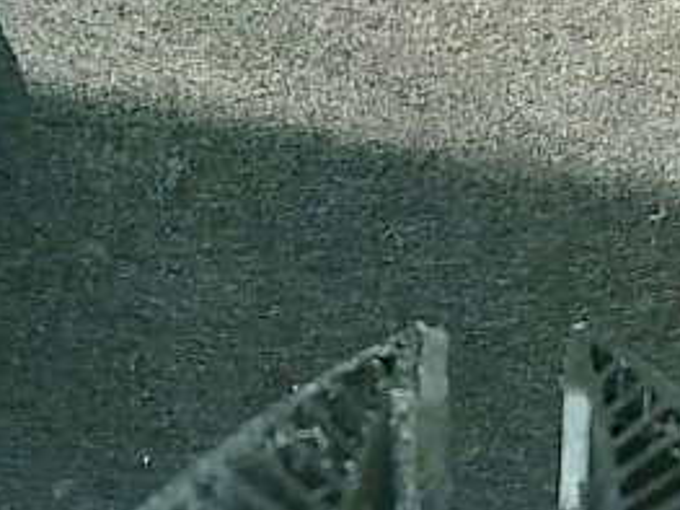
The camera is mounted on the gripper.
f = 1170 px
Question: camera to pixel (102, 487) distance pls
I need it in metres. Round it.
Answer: 0.27m or so.

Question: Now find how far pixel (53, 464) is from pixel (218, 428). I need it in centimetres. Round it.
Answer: They're about 4cm apart.

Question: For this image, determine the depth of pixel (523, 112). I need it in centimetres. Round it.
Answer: Maybe 23cm.

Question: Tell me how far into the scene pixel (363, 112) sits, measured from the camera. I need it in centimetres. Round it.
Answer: About 24cm from the camera.

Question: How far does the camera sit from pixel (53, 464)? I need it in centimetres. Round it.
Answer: Close to 27cm.

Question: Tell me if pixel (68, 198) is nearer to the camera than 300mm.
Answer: yes

